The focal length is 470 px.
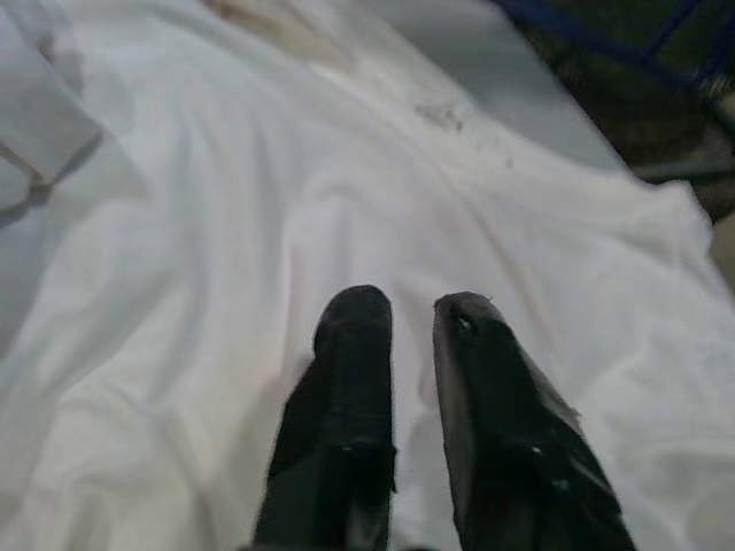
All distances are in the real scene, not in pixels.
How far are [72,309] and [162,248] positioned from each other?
29 mm

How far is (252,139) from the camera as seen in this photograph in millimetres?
165

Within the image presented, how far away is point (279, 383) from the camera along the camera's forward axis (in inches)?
5.18

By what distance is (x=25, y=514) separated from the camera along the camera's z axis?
0.337 feet

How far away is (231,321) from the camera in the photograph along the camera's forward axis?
5.43 inches

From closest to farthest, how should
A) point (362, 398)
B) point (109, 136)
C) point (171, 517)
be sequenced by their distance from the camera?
point (362, 398)
point (171, 517)
point (109, 136)

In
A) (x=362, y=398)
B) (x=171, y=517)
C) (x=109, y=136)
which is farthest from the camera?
(x=109, y=136)

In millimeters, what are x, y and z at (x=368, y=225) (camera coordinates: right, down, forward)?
(-1, -19, 166)

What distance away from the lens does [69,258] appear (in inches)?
5.29

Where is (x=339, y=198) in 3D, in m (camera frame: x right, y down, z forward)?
(-0.012, -0.030, 0.171)

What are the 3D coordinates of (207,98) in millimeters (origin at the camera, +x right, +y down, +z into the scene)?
(-57, -63, 161)

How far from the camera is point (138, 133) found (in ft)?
0.499

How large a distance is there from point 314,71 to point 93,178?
9.6 cm

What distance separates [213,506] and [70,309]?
67mm

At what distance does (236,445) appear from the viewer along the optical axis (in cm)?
12.0

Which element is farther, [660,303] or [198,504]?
[660,303]

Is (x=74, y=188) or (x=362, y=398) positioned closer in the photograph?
(x=362, y=398)

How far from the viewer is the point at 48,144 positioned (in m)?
0.141

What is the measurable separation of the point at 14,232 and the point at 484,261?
0.472ft

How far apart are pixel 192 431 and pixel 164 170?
8.4 centimetres

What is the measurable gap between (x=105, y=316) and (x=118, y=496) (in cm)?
4.8

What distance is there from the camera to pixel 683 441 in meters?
0.129

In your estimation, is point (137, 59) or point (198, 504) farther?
point (137, 59)
